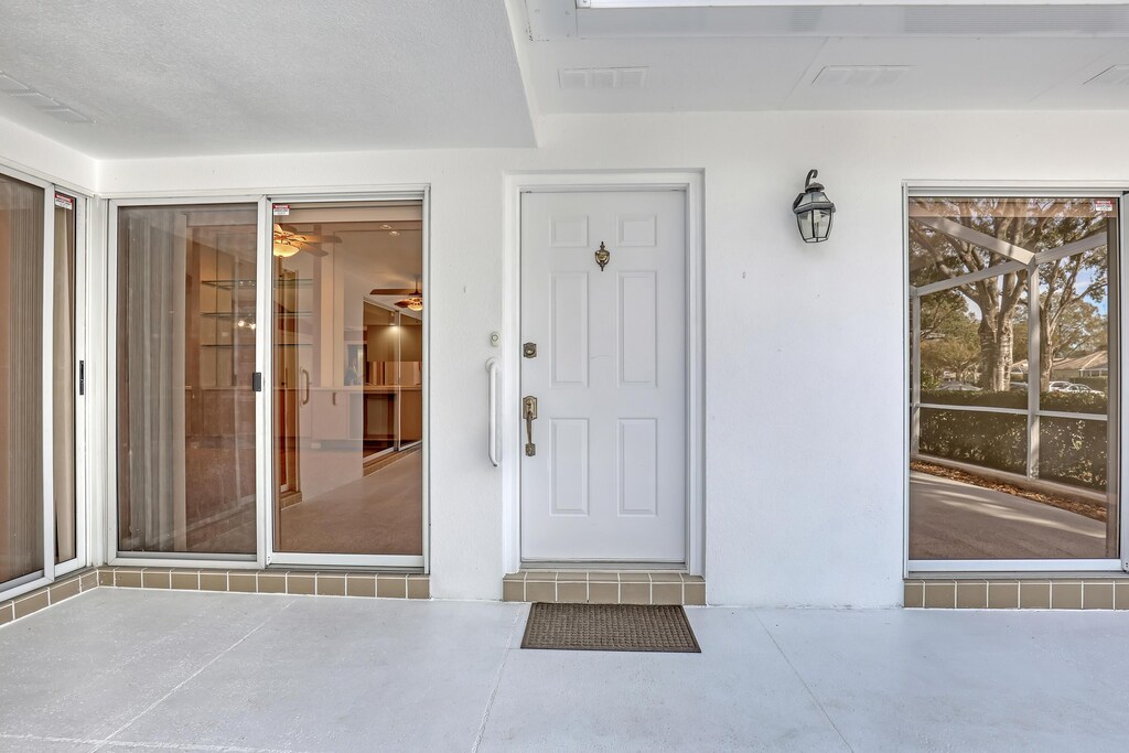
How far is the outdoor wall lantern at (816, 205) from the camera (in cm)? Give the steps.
Endpoints: (806, 175), (827, 240)
True size ≈ 31.4 cm
Size in pixels = √((827 - 806)² + (240 - 175)²) = 68 px
Focal length ≈ 540 px
Distance from the camera = focal length × true size / size in pixels = 540 × 31.4 / 68 = 249.4 cm
